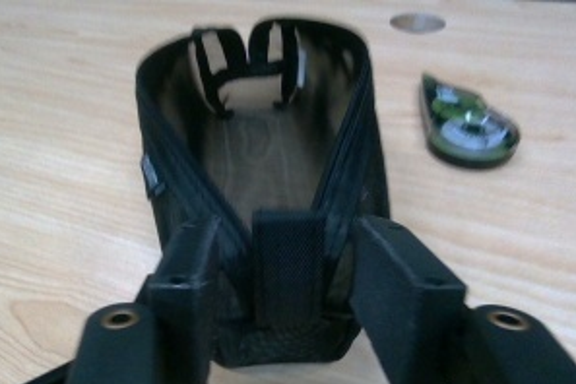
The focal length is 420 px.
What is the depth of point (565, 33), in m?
0.356
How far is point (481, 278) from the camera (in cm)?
18.9
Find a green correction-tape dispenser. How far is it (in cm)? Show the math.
Position in the image: (474, 136)
Edge pixels: (424, 112), (514, 148)
Size in pixels = √((514 - 424)² + (148 - 112)²) = 97 px
Real size ≈ 5.6 cm
Distance = focal length × real size / size in pixels = 420 × 5.6 / 97 = 24.2 cm
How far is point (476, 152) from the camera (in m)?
0.235
